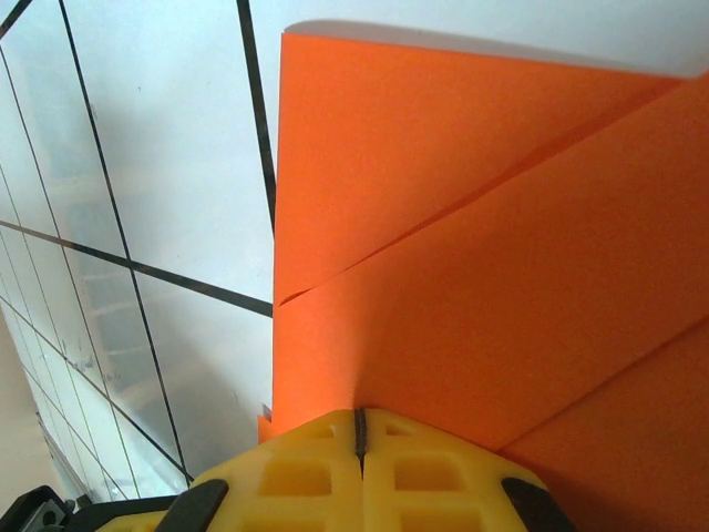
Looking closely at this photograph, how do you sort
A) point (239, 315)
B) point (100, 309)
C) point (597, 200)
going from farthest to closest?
point (100, 309) → point (239, 315) → point (597, 200)

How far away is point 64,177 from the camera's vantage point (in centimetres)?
19.6

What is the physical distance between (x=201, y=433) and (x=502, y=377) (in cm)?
14.1

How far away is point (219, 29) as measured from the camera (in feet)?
0.29

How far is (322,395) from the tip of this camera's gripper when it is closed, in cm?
1.2

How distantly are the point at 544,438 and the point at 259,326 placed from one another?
0.241ft

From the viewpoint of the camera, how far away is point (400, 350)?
0.08 meters

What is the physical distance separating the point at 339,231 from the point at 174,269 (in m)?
0.08

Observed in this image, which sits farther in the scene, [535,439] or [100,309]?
[100,309]

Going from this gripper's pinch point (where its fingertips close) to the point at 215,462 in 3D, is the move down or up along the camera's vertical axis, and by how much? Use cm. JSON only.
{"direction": "down", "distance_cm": 4.0}

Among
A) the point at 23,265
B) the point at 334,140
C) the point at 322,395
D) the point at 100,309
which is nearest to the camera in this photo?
the point at 334,140

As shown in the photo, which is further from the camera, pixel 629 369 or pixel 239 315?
pixel 239 315

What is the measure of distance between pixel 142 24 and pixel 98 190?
81mm

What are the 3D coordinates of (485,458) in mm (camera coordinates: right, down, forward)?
(21, 29, 68)

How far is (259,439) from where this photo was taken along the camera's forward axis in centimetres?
13.1

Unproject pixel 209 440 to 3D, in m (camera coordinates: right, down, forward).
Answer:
(-0.055, 0.064, 0.165)

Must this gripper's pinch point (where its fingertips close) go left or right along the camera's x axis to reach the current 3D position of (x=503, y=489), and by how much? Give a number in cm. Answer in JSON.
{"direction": "right", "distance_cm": 1.9}

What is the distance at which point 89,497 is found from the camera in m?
0.48

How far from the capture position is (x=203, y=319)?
13.7 centimetres

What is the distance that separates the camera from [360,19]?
0.217 ft

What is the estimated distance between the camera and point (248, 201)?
0.331 ft

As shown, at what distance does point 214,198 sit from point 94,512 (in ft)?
0.37

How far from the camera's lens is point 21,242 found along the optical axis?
317 millimetres

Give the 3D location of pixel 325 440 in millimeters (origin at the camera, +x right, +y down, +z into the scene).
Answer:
(-5, 29, 75)

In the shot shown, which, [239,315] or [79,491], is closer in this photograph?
[239,315]

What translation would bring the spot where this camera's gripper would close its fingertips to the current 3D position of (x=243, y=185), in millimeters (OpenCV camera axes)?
(-28, -54, 7)
